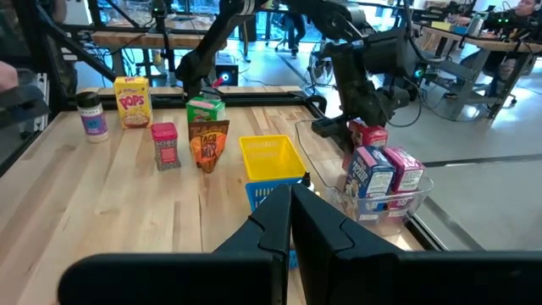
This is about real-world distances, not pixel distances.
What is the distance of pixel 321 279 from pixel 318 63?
3441 mm

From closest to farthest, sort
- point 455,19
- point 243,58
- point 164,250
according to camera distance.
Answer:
1. point 164,250
2. point 455,19
3. point 243,58

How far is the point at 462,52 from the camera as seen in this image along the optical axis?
10.110 ft

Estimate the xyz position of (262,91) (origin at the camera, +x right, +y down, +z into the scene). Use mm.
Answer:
(-26, -210, 958)

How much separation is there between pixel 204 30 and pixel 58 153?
1.364 metres

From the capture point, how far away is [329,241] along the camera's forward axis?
0.064 metres

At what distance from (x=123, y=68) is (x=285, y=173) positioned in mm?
1403

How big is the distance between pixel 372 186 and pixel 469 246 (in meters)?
1.554

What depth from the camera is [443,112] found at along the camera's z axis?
3.079 metres

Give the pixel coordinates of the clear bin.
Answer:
(391, 222)

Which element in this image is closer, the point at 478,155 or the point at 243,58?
the point at 478,155

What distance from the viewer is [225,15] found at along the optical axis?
612 mm

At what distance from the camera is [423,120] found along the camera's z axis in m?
2.908

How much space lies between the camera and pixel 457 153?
2.397 meters

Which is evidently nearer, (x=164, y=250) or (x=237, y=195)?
(x=164, y=250)

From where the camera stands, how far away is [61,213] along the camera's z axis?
457 mm

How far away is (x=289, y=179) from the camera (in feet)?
1.639

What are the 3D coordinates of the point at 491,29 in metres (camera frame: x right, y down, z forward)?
(2.158, -1.200, 2.659)
